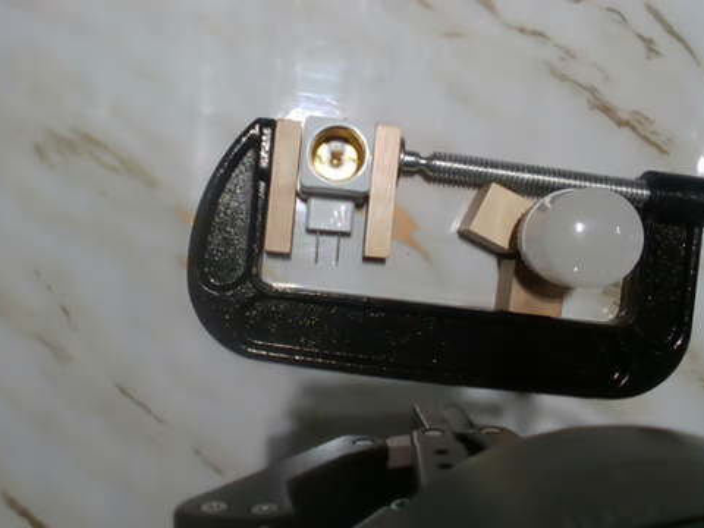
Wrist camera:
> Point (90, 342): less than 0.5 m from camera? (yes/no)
yes
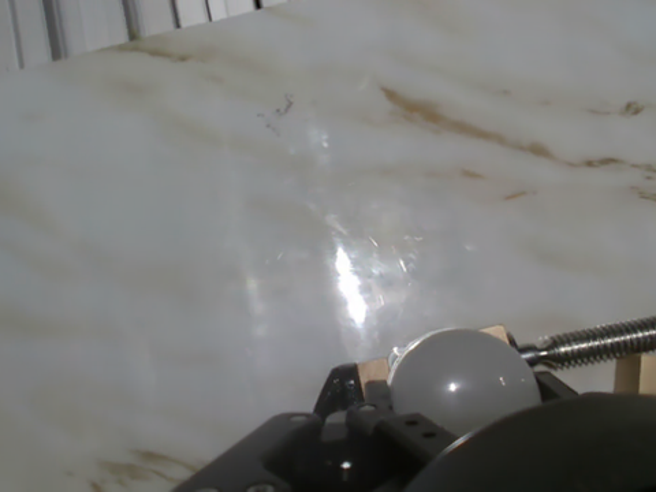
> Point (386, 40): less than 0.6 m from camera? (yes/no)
yes
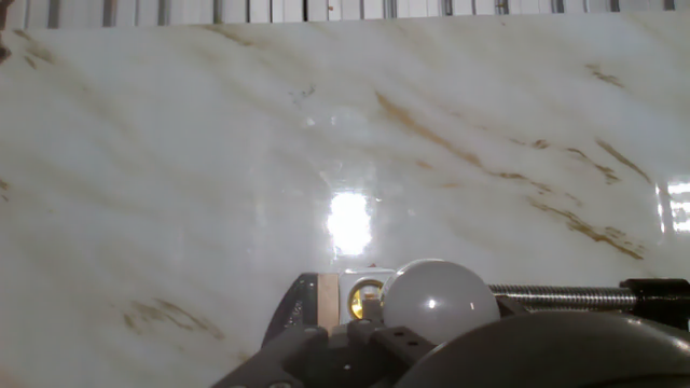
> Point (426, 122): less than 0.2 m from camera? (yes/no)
no
